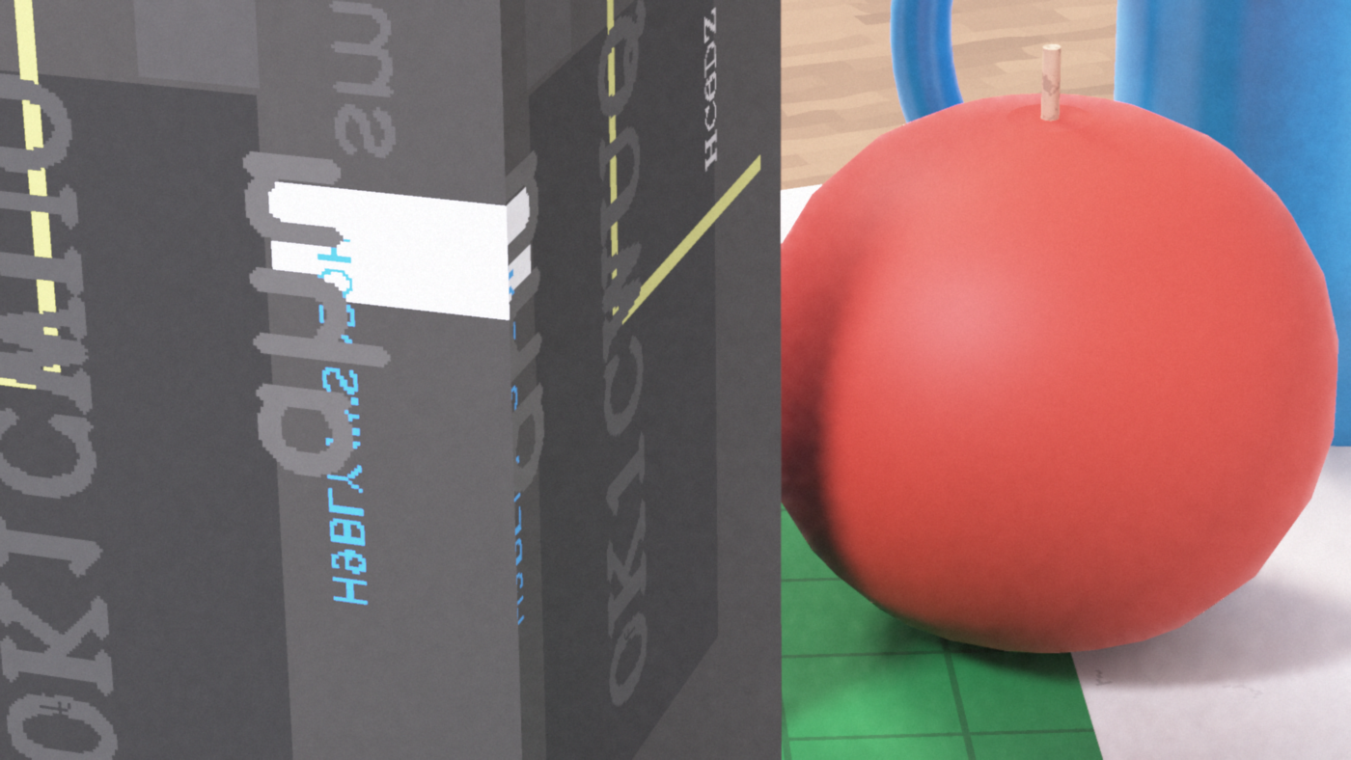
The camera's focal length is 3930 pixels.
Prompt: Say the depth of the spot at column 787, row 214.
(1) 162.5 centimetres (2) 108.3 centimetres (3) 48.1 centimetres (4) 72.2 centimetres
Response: 4

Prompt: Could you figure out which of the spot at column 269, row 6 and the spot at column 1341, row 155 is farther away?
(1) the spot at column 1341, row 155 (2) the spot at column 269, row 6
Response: 1

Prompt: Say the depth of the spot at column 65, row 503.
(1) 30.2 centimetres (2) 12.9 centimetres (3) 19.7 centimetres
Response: 1

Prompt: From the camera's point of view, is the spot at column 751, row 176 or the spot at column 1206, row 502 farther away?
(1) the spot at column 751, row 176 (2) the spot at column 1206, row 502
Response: 2

